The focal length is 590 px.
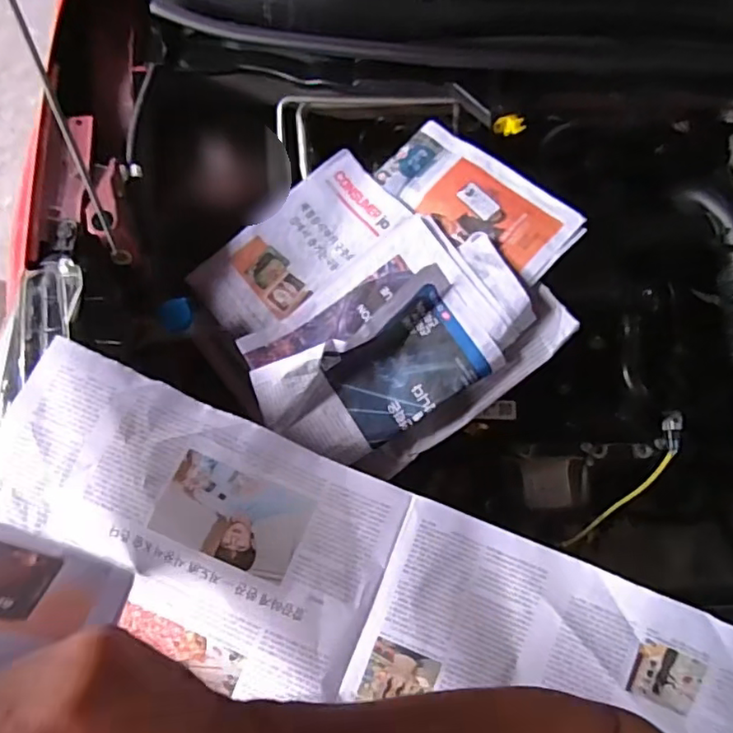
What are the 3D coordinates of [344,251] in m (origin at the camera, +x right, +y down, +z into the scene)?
(-0.027, -0.141, 0.751)

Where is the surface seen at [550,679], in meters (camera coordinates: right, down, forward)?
(0.169, 0.287, 0.513)

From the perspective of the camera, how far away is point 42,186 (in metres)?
0.697

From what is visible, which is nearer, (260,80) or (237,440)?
(237,440)

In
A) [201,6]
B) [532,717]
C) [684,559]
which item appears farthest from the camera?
[684,559]

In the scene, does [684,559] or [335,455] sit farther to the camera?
[684,559]

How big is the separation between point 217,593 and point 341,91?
609mm

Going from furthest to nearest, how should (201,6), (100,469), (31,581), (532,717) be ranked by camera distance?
(201,6)
(100,469)
(31,581)
(532,717)

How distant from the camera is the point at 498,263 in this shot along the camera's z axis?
2.190 feet

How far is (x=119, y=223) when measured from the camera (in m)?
0.686

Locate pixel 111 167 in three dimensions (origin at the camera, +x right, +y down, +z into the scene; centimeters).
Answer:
(-29.3, -22.6, 70.2)

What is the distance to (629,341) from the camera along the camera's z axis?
0.704 metres

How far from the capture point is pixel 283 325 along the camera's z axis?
0.735m

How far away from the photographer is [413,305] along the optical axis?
26.32 inches

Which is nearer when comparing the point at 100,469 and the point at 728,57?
the point at 100,469

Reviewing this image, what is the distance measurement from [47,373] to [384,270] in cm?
38.2

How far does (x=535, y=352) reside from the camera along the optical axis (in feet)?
2.147

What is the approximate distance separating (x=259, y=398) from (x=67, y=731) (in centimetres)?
49.2

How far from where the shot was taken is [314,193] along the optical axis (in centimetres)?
78.4

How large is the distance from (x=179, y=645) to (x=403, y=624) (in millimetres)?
203

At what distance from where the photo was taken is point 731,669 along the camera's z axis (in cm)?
47.8

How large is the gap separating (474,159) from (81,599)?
62.6 centimetres

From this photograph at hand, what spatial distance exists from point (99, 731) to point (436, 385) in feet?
1.648
